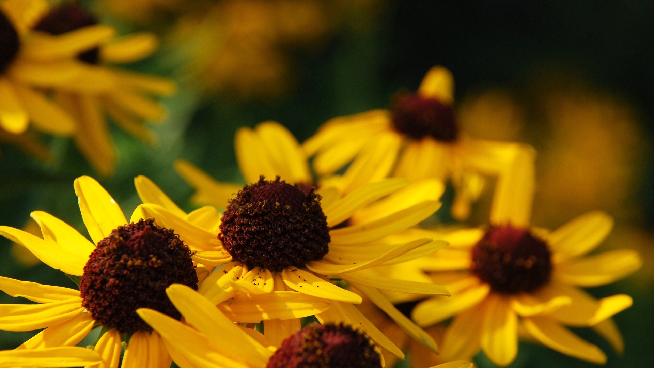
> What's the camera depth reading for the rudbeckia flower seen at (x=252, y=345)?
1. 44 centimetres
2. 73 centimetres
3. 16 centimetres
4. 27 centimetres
3
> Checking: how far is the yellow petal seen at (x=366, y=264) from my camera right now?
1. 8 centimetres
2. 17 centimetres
2
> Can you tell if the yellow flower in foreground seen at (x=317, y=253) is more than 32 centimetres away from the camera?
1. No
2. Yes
1
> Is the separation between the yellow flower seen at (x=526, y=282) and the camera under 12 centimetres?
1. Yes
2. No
2
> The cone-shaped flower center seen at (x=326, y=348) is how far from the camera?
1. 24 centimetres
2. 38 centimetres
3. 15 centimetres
3
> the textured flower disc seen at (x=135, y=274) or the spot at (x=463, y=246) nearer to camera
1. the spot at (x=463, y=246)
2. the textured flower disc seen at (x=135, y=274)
2
